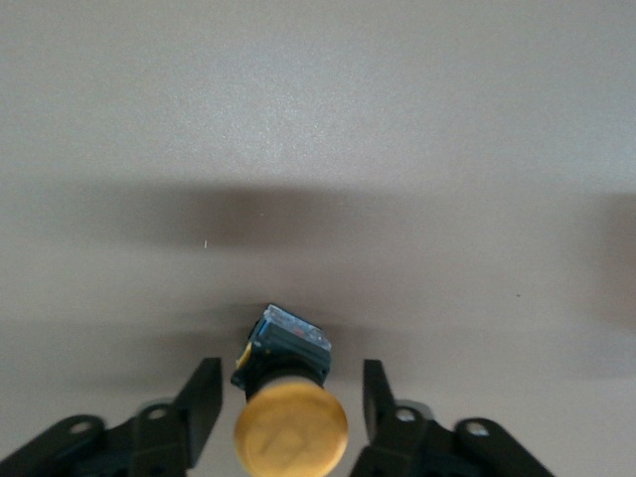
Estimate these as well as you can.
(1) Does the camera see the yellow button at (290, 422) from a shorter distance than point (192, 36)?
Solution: yes
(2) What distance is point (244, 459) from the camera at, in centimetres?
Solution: 12.4 cm
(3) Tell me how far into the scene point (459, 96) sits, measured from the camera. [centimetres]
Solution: 19.0 cm
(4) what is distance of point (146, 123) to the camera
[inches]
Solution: 6.9 in
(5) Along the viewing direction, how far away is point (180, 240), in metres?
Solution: 0.187 m
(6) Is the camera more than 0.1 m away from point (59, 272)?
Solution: yes
